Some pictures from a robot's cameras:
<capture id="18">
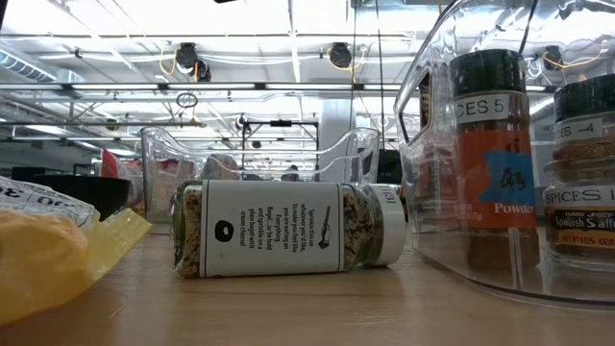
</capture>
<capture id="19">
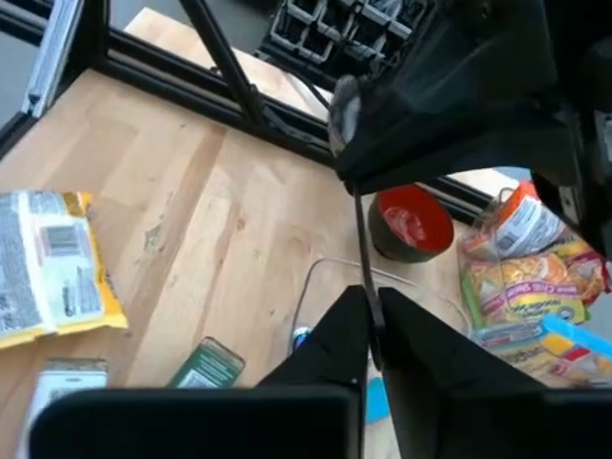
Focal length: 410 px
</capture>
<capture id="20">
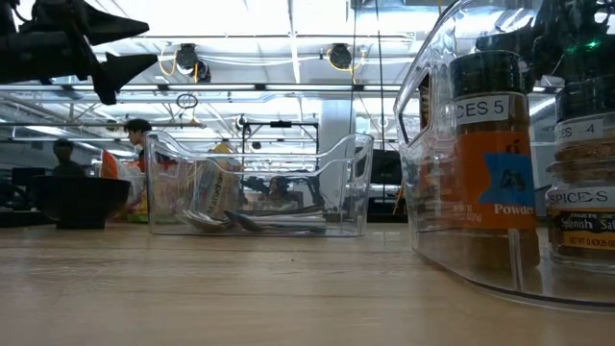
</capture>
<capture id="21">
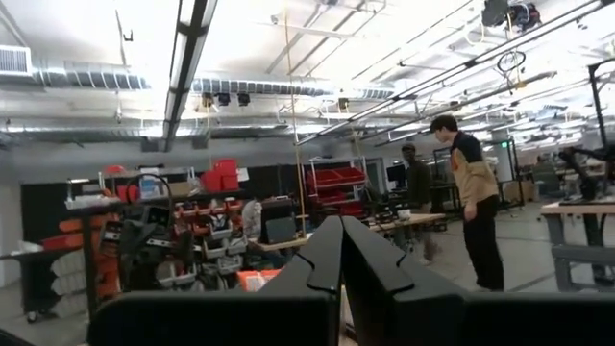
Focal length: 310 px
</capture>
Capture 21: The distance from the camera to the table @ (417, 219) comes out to 280.8 cm.
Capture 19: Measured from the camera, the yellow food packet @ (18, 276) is 32.2 cm away.
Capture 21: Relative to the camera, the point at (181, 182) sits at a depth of 228.2 cm.
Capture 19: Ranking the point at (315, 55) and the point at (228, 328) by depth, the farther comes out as the point at (315, 55).
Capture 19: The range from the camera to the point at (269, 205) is 51.5 cm.
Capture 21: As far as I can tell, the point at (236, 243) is 229.5 cm from the camera.
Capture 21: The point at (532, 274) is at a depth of 307.7 cm.
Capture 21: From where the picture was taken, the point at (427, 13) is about 354.2 cm away.
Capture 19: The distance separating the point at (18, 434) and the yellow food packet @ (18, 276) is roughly 11.2 cm.
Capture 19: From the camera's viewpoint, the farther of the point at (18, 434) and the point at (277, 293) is the point at (277, 293).
